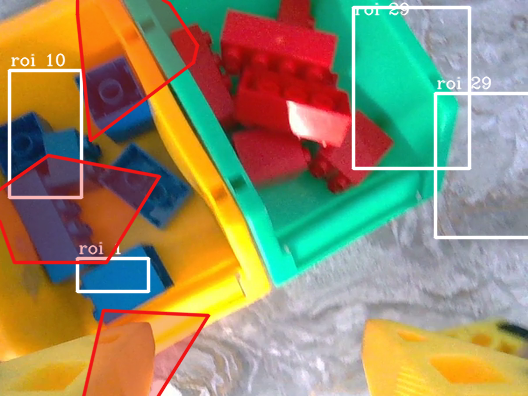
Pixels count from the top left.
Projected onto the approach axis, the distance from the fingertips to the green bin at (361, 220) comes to 11 centimeters.
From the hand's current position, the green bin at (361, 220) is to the right.
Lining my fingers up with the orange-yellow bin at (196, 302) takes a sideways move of 3 centimeters to the left.
